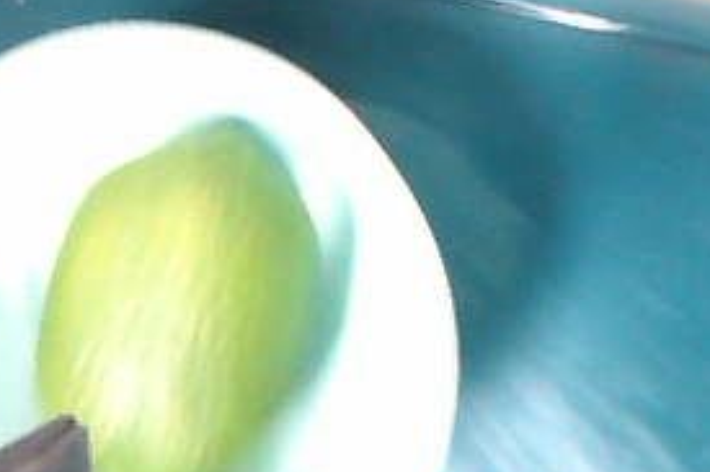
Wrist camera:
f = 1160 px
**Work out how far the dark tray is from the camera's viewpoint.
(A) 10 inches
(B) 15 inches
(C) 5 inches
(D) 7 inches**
(A)

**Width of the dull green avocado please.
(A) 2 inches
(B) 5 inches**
(A)

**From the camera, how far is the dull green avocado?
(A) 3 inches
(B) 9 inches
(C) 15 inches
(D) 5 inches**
(B)

